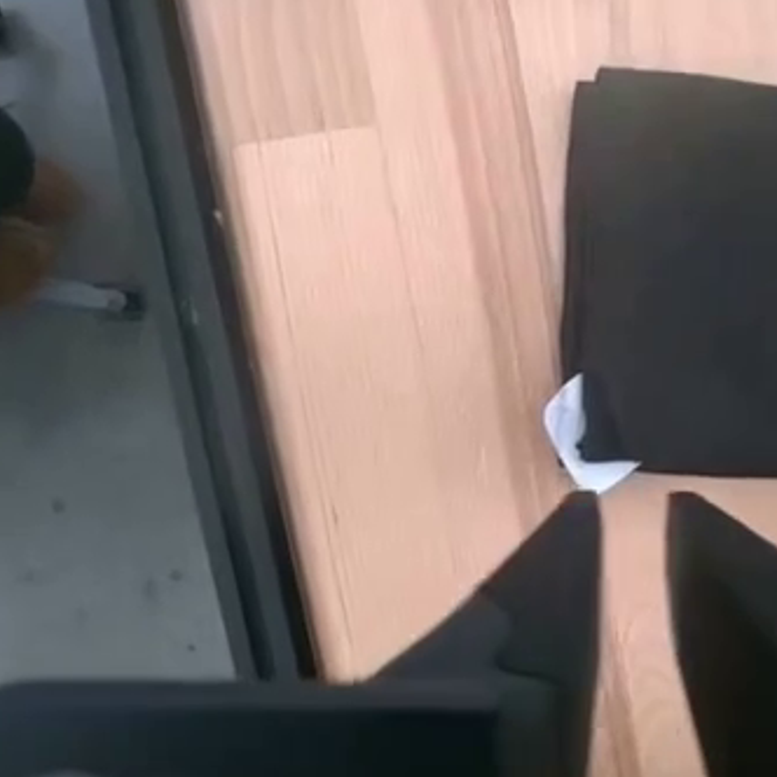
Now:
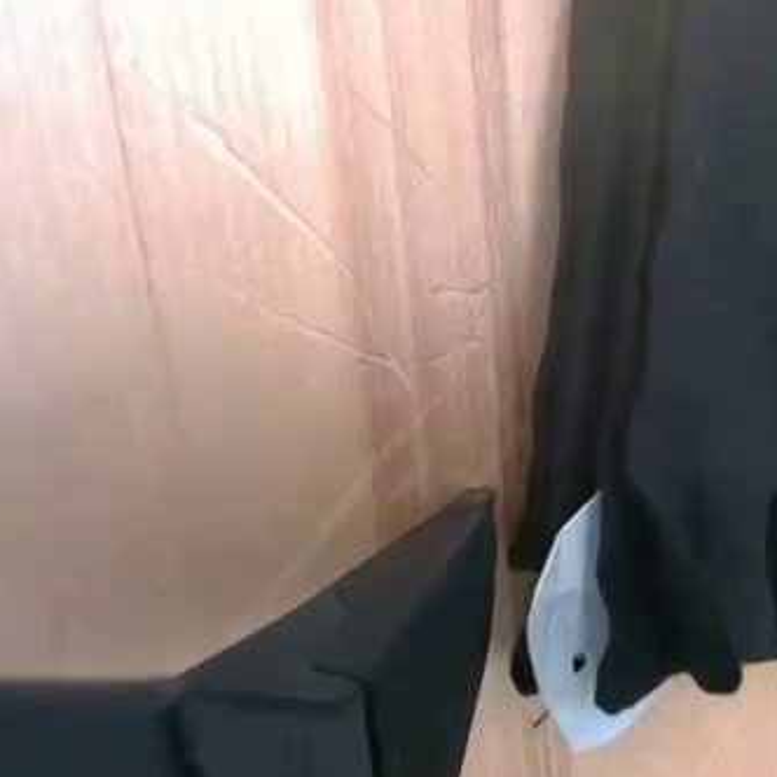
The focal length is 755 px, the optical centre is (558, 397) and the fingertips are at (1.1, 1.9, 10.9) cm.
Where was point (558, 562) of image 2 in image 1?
[565, 394]
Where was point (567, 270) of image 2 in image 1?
[568, 265]
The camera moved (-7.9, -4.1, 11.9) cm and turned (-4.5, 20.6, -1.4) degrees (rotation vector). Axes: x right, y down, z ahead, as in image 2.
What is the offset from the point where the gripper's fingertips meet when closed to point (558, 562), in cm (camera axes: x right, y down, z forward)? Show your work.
In image 1: (565, 394)
Lens distortion: small
Corrected for the turn = (565, 394) rotated by (4.5, -20.6, 1.4) degrees = (282, 328)
Parallax in x = 282 - 558 = -276 px
Pixels from centre = 282 - 558 = -276 px
Depth = (focal length × move right - pixels from centre × move ahead) / parallax = (755 × (-7.9) - (-276) × 11.9) / (-276) = (-5964.5 - (-3284.4)) / (-276) = -2680.1 / (-276) = 9.7 cm
Right of the camera = (x - centre x) × depth / focal length = (558 - 558) × 9.7 / 755 = 0.0 cm
Down from the camera = (y - centre y) × depth / focal length = (562 - 397) × 9.7 / 755 = 2.1 cm
From the fingertips = (right, down, depth) - fingertips = (0.0, 2.1, 9.7) - (1.1, 1.9, 10.9) = (-1.1, 0.2, -1.2) cm
Between the fingers? yes
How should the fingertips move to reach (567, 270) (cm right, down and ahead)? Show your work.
In image 1: (568, 265)
Lens distortion: small
Corrected for the turn = (568, 265) rotated by (4.5, -20.6, 1.4) degrees = (287, 189)
Parallax in x = 287 - 567 = -280 px
Pixels from centre = 287 - 558 = -271 px
Depth = (focal length × move right - pixels from centre × move ahead) / parallax = (755 × (-7.9) - (-271) × 11.9) / (-280) = (-5964.5 - (-3224.9)) / (-280) = -2739.6 / (-280) = 9.8 cm
Right of the camera = (x - centre x) × depth / focal length = (567 - 558) × 9.8 / 755 = 0.1 cm
Down from the camera = (y - centre y) × depth / focal length = (270 - 397) × 9.8 / 755 = -1.6 cm
From the fingertips = (right, down, depth) - fingertips = (0.1, -1.6, 9.8) - (1.1, 1.9, 10.9) = (-1.0, -3.5, -1.1) cm
Between the fingers? no
